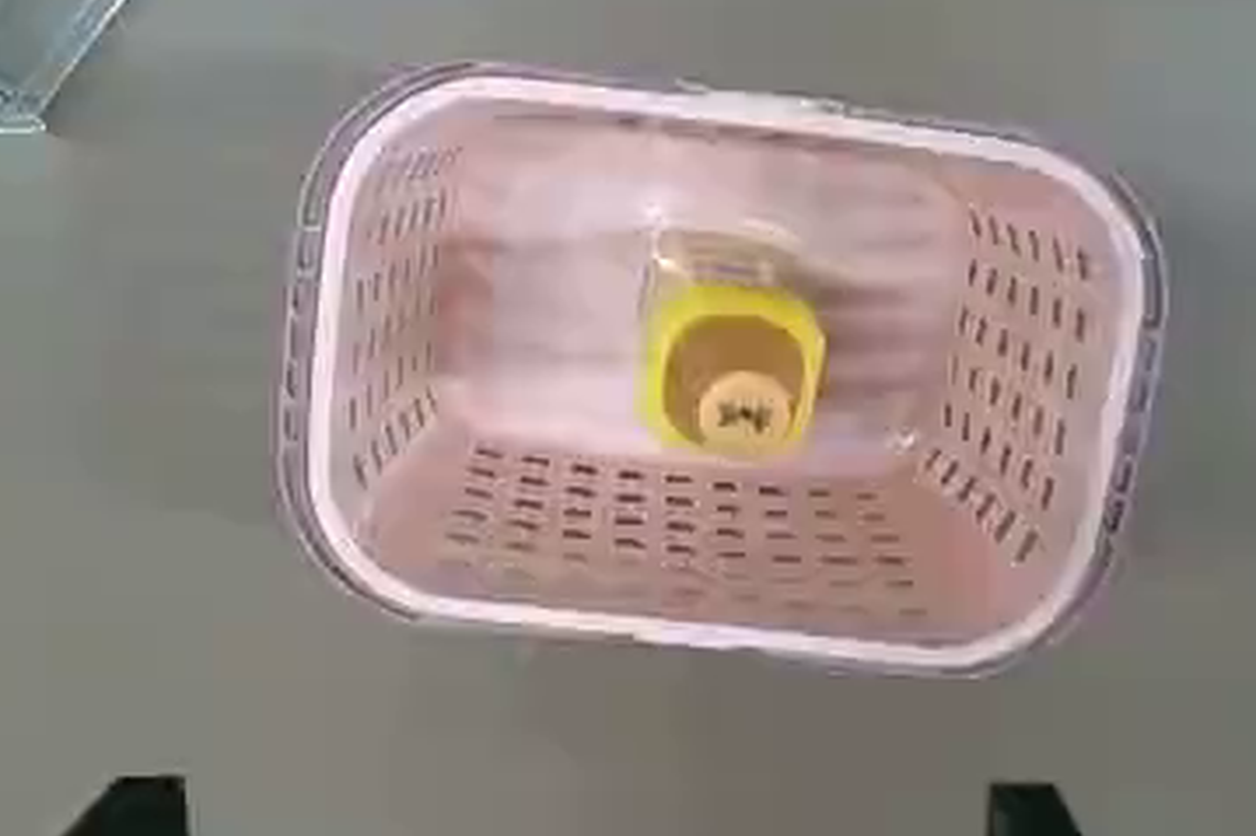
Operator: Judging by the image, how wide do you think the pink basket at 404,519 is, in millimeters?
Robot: 199 millimeters.
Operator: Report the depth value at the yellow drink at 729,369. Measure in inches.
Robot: 18.1 inches.
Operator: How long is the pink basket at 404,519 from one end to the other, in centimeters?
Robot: 30.0 centimeters.
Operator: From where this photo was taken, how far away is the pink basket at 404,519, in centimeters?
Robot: 52.6 centimeters.
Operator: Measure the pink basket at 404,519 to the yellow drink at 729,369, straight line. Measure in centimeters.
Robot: 15.2 centimeters.
